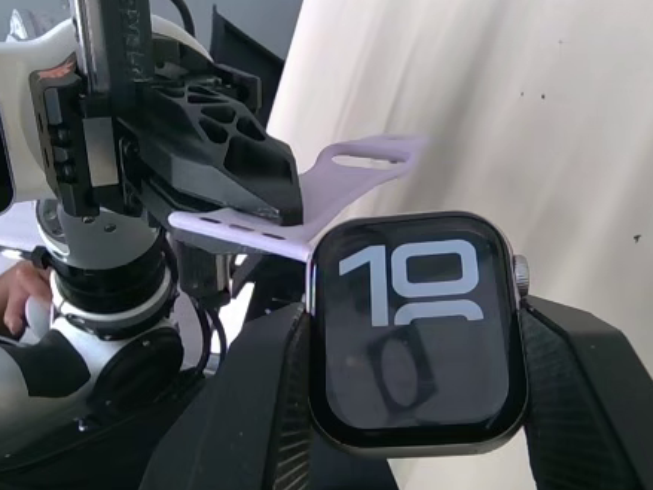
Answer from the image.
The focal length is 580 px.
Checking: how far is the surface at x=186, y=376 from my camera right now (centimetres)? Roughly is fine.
39cm

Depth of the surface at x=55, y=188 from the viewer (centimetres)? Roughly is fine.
18cm

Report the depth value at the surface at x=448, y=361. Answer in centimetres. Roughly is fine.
9cm

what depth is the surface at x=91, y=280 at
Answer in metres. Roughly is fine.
0.33m

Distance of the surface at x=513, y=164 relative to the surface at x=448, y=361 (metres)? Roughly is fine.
0.14m

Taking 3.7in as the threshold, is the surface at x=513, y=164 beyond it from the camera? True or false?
True

